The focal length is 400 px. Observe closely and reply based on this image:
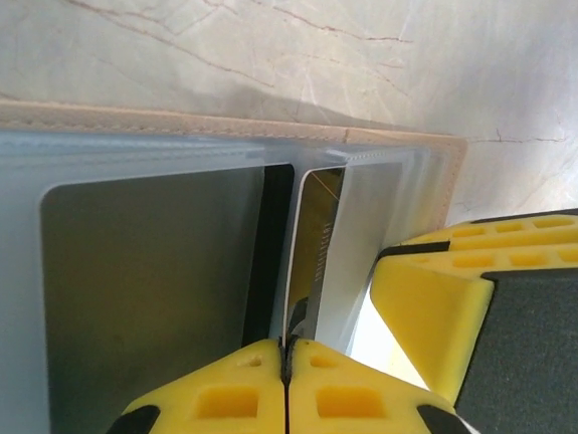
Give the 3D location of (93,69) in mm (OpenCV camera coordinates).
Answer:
(-33, -25, 66)

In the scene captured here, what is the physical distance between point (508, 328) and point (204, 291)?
0.226 ft

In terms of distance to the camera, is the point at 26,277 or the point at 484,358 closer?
the point at 26,277

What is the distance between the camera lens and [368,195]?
0.380 ft

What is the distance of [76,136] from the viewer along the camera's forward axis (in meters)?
0.07

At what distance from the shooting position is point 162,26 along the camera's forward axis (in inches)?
2.74

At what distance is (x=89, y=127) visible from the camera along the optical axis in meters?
0.07

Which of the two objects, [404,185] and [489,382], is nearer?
[489,382]

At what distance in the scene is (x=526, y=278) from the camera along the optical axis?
8.5 cm

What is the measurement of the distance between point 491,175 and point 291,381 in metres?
0.13

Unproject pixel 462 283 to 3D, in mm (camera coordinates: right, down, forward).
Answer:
(40, 15, 91)

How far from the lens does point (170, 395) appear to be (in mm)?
65

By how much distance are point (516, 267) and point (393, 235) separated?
1.76 inches

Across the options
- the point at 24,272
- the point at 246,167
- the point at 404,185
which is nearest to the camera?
the point at 24,272

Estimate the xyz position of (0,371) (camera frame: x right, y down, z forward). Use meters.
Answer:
(-0.052, 0.028, 0.070)

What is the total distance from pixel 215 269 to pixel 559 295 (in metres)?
0.07

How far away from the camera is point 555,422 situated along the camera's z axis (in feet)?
0.29

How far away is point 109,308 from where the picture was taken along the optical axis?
79 millimetres

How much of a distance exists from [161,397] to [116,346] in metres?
0.02

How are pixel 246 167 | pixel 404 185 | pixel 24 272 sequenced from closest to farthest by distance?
1. pixel 24 272
2. pixel 246 167
3. pixel 404 185

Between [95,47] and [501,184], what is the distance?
16.0cm

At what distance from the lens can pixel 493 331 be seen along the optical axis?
3.52 inches

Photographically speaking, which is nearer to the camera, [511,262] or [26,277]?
[26,277]
